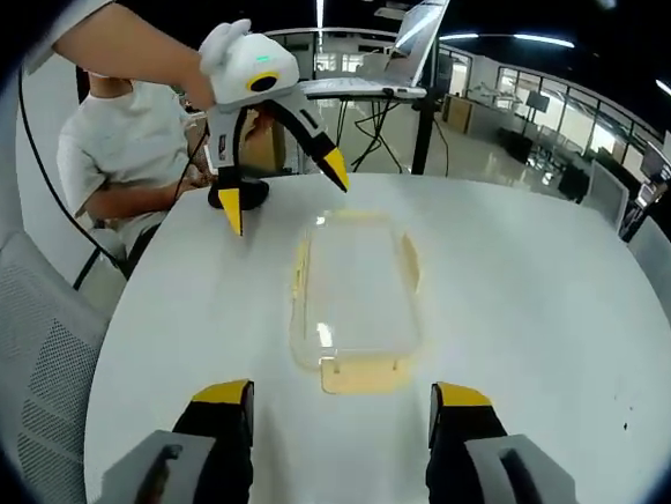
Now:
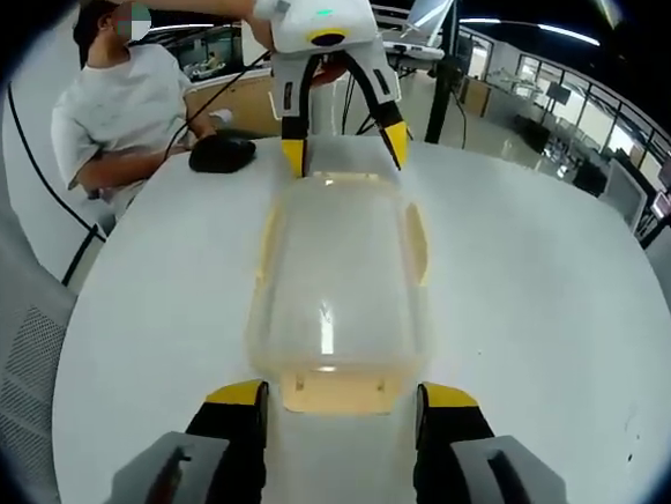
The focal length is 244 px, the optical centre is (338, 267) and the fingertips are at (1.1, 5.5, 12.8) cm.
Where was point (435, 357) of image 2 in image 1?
[433, 345]
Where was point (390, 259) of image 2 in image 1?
[392, 276]
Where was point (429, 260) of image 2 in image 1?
[420, 274]
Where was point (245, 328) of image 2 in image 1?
[285, 333]
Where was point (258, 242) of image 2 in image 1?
[286, 267]
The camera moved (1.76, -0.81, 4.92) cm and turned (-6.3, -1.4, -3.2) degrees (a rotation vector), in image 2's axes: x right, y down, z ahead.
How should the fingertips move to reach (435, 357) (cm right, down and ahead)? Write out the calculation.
Match in image 1: (433, 345)
Lens distortion: significant, but it mostly cancels in the depth
Corrected for the turn = (433, 345) rotated by (6.3, 1.4, 3.2) degrees = (433, 322)
Parallax in y = 322 - 357 = -35 px
Pixels from centre = 322 - 267 = 55 px
Depth = (focal length * move down - pixels from centre * move ahead) / parallax = (244 * (-0.81) - 55 * 4.92) / (-35) = (-197.64 - 270.6) / (-35) = -468.24 / (-35) = 13.4 cm
Right of the camera: about 6.0 cm
Down from the camera: about 5.5 cm
Offset = (right, down, depth) - fingertips = (6.0, 5.5, 13.4) - (1.1, 5.5, 12.8) = (4.9, 0.0, 0.6) cm
Between the fingers? maybe
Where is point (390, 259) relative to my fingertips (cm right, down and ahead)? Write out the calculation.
Match in image 1: (392, 276)
Lens distortion: small
Corrected for the turn = (392, 276) rotated by (6.3, 1.4, 3.2) degrees = (399, 252)
Parallax in x = 399 - 390 = 9 px, too small to triangulate
Depth: about 17.8 cm
Right of the camera = (x - centre x) * depth / focal length = (390 - 338) * 17.8 / 244 = 3.8 cm
Down from the camera = (y - centre y) * depth / focal length = (259 - 267) * 17.8 / 244 = -0.6 cm
Offset = (right, down, depth) - fingertips = (3.8, -0.6, 17.8) - (1.1, 5.5, 12.8) = (2.7, -6.1, 5.0) cm
Between the fingers? no
